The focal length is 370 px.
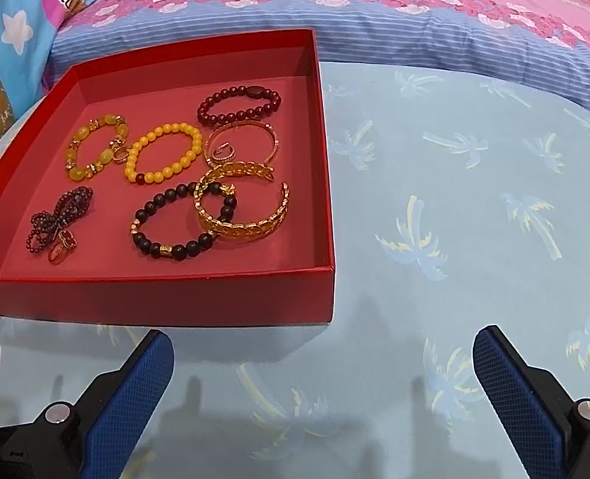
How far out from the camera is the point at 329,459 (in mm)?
142

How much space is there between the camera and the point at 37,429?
5.6 centimetres

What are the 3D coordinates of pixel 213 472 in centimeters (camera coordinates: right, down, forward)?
(-3.8, 10.4, 14.1)

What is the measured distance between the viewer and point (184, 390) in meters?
0.164

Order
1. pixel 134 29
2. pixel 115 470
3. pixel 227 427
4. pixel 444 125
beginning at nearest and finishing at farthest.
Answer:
pixel 115 470
pixel 227 427
pixel 444 125
pixel 134 29

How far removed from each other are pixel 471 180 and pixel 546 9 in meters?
0.456

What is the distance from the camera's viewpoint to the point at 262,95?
298 mm

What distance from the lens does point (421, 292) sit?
0.608ft

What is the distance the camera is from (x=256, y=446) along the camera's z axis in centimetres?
14.7

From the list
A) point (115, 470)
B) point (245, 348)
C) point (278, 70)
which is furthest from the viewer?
point (278, 70)

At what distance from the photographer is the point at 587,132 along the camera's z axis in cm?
26.1

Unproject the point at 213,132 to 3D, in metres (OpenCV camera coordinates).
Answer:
(-0.062, -0.080, 0.270)

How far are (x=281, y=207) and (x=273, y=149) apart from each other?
0.210 ft

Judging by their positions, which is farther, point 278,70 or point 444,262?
point 278,70

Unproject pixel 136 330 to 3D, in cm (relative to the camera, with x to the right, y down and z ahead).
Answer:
(-8.5, 4.9, 18.3)

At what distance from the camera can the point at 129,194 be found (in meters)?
0.243

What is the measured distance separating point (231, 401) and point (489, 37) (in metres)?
0.406

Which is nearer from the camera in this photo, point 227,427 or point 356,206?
point 227,427

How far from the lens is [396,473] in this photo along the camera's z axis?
0.442 feet

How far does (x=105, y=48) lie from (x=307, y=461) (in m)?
0.483

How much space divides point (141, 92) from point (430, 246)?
296 millimetres

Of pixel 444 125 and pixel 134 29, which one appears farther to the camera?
pixel 134 29

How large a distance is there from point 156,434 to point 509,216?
0.238 metres
